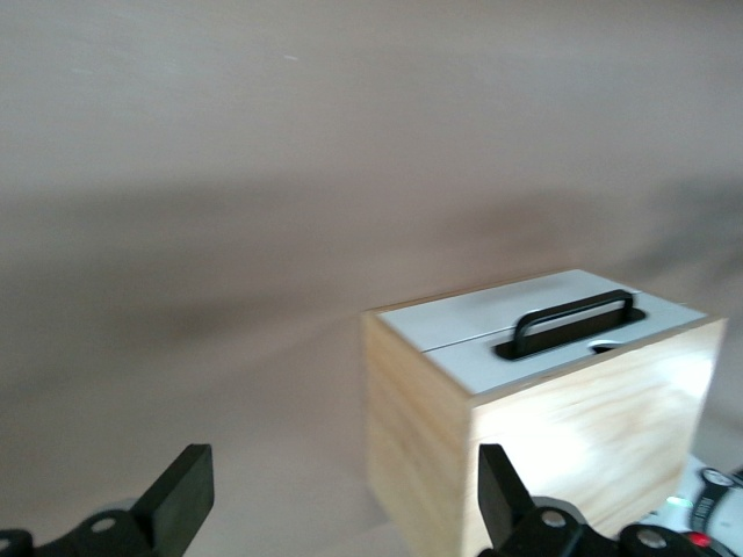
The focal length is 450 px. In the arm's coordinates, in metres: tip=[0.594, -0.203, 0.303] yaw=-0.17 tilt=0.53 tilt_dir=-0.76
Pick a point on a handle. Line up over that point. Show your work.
Handle: at (572, 309)
Spot straight below the gripper: (218, 243)
Gap right in the picture ~ 0.294 m
Gap up in the picture ~ -0.066 m
Picture right, in the arm's axes = (cos(yaw), sin(yaw)) = (cos(-0.17), sin(-0.17)) = (0.986, -0.169)
Picture up, in the arm's axes = (-sin(yaw), cos(yaw)) = (0.169, 0.986)
Move = gap right * picture right + gap up * picture up = 0.294 * (0.986, -0.169) + (-0.066) * (0.169, 0.986) = (0.279, -0.115) m
New position = tip + move = (0.594, -0.203) + (0.279, -0.115) = (0.873, -0.318) m
Distance to move = sqrt(0.279**2 + (-0.115)**2) = 0.302 m
Lined up before moving (within 0.02 m)? 0.302 >= 0.02, so no
